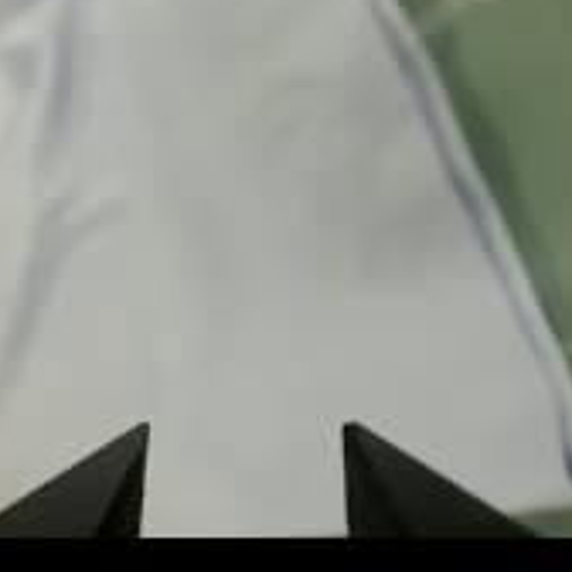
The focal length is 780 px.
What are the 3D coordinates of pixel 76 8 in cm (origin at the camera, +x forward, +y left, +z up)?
(34.5, 9.4, 12.4)

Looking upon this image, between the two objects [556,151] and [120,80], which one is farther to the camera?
[120,80]

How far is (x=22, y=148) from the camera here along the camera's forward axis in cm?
39.2

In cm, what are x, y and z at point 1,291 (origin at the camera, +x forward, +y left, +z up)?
(43.1, 16.0, -0.3)

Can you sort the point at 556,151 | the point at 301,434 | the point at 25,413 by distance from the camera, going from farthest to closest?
1. the point at 25,413
2. the point at 301,434
3. the point at 556,151

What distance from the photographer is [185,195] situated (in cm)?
33.0

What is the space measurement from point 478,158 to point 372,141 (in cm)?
3.9

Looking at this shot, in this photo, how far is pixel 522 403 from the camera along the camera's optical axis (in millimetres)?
255

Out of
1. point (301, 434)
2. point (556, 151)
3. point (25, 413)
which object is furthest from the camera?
point (25, 413)

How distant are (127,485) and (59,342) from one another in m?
0.257

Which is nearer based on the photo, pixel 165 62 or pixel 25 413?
pixel 165 62

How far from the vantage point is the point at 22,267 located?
41.4 cm

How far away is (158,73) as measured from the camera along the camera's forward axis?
1.060 feet

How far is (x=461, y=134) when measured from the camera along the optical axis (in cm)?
24.8

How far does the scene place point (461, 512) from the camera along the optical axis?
0.142 m

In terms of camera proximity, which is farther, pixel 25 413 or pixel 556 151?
pixel 25 413

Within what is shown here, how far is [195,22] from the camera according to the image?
0.305m

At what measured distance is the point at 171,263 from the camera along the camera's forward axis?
34.4 cm

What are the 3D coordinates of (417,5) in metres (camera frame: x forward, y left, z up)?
(0.248, -0.041, 0.088)

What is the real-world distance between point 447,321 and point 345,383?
51 mm

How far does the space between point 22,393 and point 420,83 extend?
0.296m

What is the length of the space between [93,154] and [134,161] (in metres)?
0.028

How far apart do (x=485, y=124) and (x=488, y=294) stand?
2.11 inches
